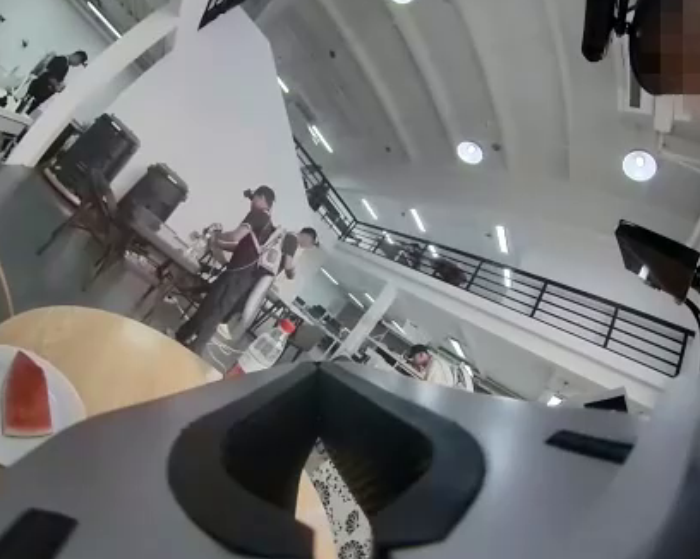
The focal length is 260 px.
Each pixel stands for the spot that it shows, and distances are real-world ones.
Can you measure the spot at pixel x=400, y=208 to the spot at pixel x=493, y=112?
3.361 meters.
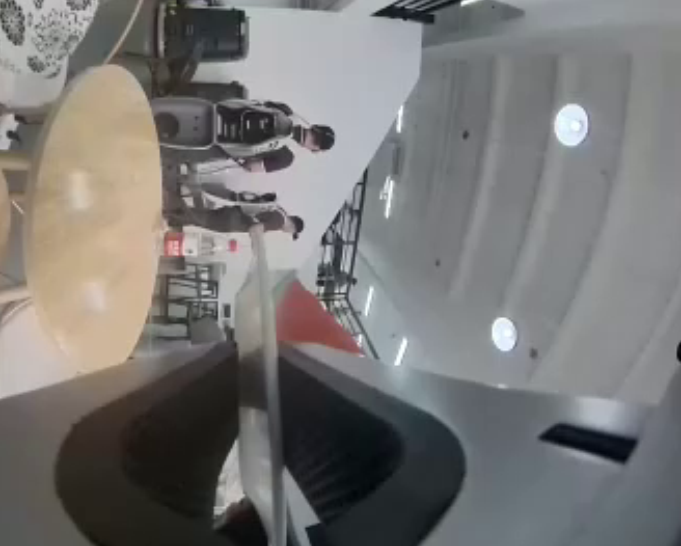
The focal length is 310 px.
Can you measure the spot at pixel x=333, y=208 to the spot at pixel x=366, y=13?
2.816 meters.
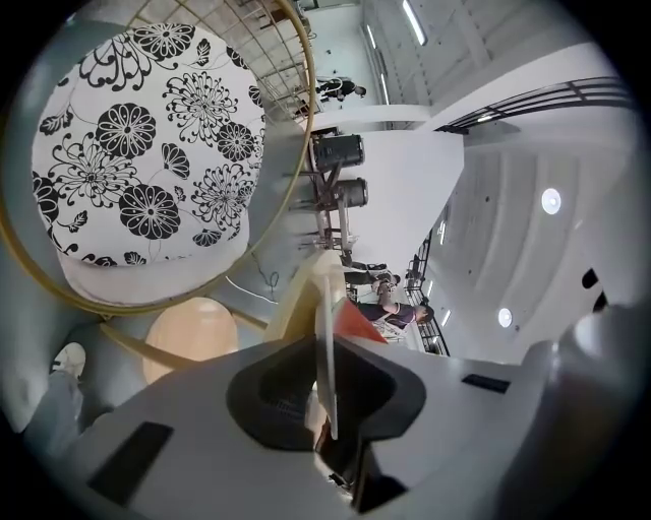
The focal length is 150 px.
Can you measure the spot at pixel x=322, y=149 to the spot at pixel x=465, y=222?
5.313 meters.
